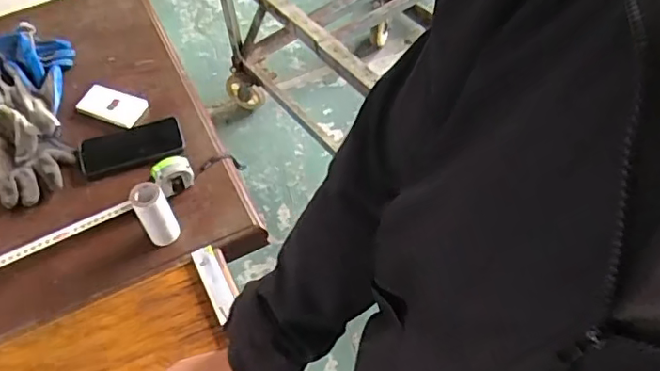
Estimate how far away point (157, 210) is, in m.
0.77
